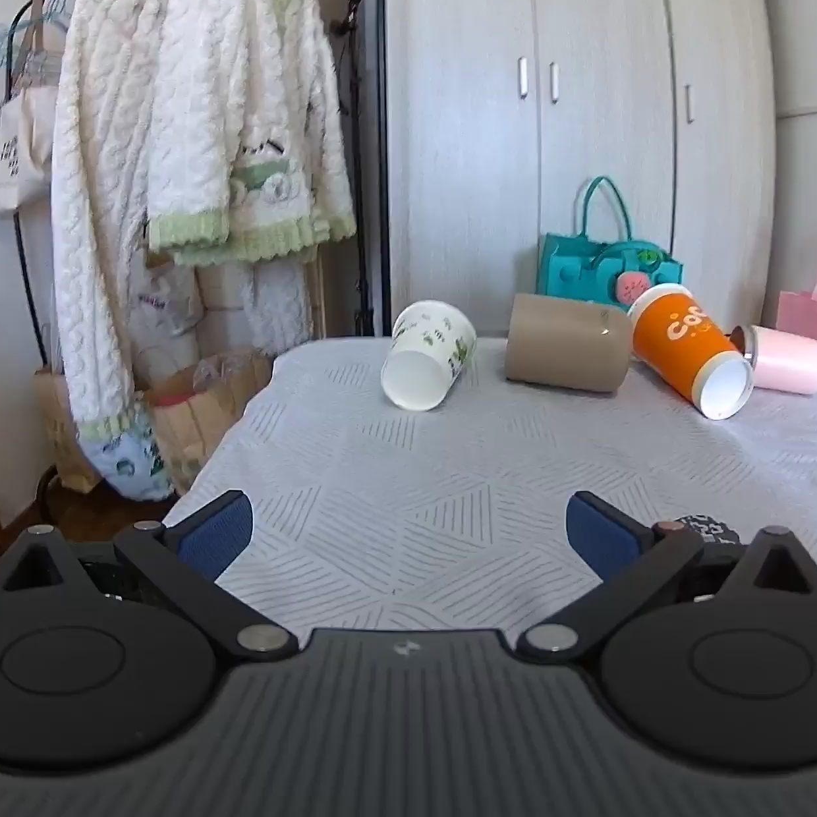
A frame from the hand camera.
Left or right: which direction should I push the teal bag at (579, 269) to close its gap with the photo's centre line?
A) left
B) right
A
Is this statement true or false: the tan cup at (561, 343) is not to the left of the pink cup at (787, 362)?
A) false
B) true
A
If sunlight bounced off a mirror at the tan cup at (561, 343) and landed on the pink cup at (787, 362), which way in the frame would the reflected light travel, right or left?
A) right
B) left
A
